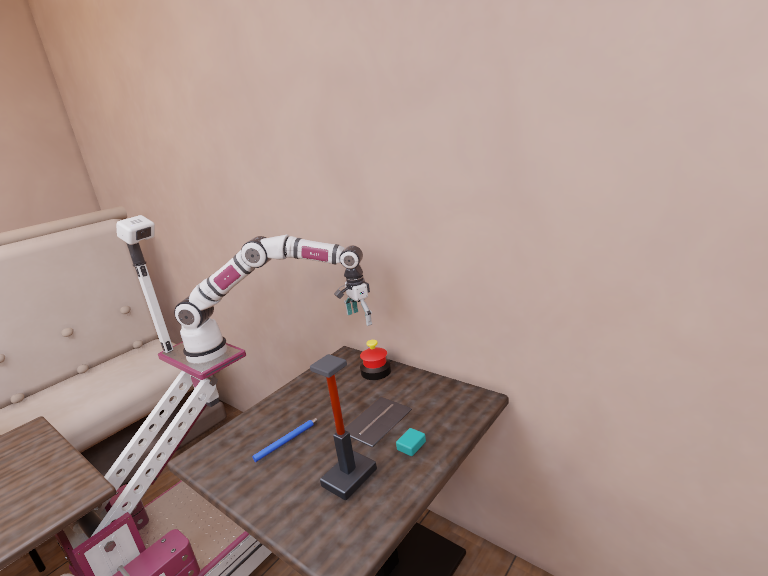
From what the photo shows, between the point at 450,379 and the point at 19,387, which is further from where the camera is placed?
the point at 19,387

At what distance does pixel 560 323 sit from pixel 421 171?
0.644 meters

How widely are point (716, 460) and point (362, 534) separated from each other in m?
0.968

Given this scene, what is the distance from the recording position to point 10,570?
2066 millimetres

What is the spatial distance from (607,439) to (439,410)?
20.72 inches

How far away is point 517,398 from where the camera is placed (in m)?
1.554

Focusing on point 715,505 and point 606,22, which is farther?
point 715,505

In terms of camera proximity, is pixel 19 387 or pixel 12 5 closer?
pixel 19 387

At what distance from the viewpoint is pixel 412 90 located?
4.523 feet

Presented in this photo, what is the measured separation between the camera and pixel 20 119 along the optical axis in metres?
2.833

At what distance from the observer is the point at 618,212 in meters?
1.145

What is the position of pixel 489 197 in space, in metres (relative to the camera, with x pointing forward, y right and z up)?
(1.349, 0.316, 0.271)

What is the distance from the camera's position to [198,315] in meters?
1.729

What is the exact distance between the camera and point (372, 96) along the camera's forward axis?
1.476 m

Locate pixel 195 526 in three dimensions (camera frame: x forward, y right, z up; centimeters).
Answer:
(187.7, -78.6, -99.5)

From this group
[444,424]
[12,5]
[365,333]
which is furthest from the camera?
[12,5]

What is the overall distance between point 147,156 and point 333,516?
7.437ft

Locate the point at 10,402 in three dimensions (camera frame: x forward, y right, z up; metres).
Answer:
(2.379, -1.974, -0.605)

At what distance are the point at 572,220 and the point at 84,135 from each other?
124.22 inches

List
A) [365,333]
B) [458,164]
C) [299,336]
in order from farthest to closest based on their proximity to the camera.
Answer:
1. [299,336]
2. [365,333]
3. [458,164]

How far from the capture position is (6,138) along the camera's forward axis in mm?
2794

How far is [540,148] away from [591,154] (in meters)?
0.131

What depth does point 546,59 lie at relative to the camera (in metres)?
1.121
